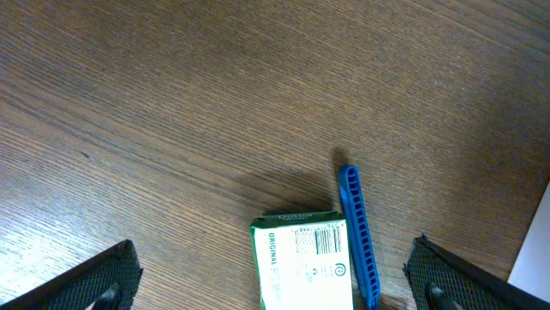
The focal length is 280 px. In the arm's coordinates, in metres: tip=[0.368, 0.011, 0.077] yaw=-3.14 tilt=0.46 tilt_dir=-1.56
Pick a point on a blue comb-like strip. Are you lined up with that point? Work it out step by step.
Blue comb-like strip: pixel (348, 172)
Spot straight below the gripper: (274, 209)
Gap right in the picture ≈ 0.046 m
Gap up in the picture ≈ 0.023 m
Picture right, in the arm's axes = (cos(yaw), sin(yaw)) = (cos(-3.14), sin(-3.14)) = (-1.000, -0.002)
Picture up, in the arm's axes = (-sin(yaw), cos(yaw)) = (0.002, -1.000)
Move = gap right × picture right + gap up × picture up = 0.046 × (-1.000, -0.002) + 0.023 × (0.002, -1.000) = (-0.046, -0.023) m
New position = tip + move = (0.368, 0.011) + (-0.046, -0.023) = (0.322, -0.012) m
Distance to move = √((-0.046)² + (-0.023)²) = 0.051 m
Lined up (within 0.02 m)? 0.051 ≥ 0.02, so no
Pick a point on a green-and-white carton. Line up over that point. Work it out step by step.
Green-and-white carton: pixel (301, 250)
Spot straight below the gripper: (274, 209)
Gap right in the picture ≈ 0.015 m
Gap up in the picture ≈ -0.019 m
Picture right, in the arm's axes = (cos(yaw), sin(yaw)) = (cos(-3.14), sin(-3.14)) = (-1.000, -0.002)
Picture up, in the arm's axes = (-sin(yaw), cos(yaw)) = (0.002, -1.000)
Move = gap right × picture right + gap up × picture up = 0.015 × (-1.000, -0.002) + (-0.019) × (0.002, -1.000) = (-0.015, 0.019) m
New position = tip + move = (0.368, 0.011) + (-0.015, 0.019) = (0.353, 0.030) m
Distance to move = √((-0.015)² + 0.019²) = 0.024 m
Lined up already (within 0.02 m)? 0.024 ≥ 0.02, so no
